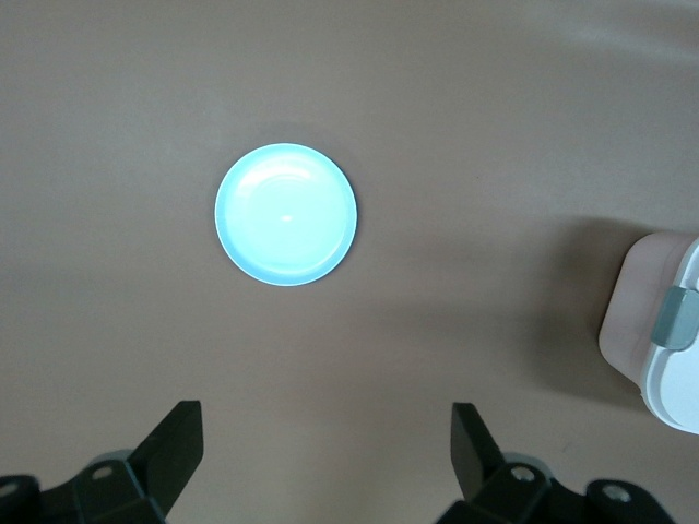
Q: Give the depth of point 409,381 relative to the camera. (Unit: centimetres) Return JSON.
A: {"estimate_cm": 60.8}
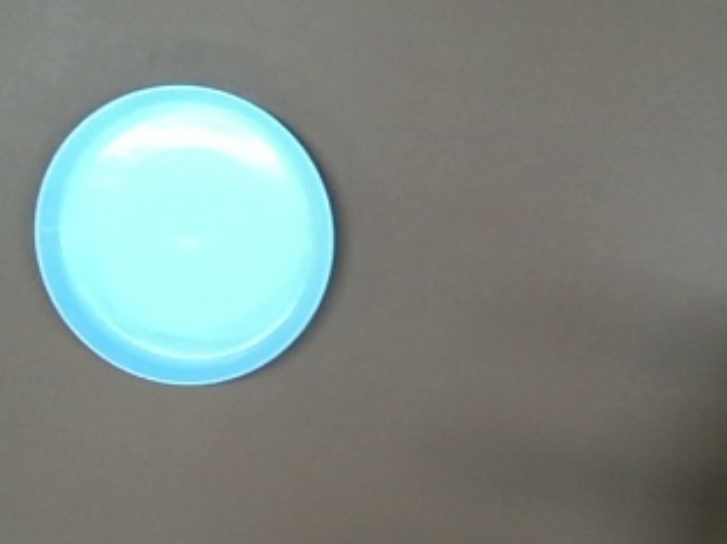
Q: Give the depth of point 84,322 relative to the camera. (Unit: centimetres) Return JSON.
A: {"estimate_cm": 58.1}
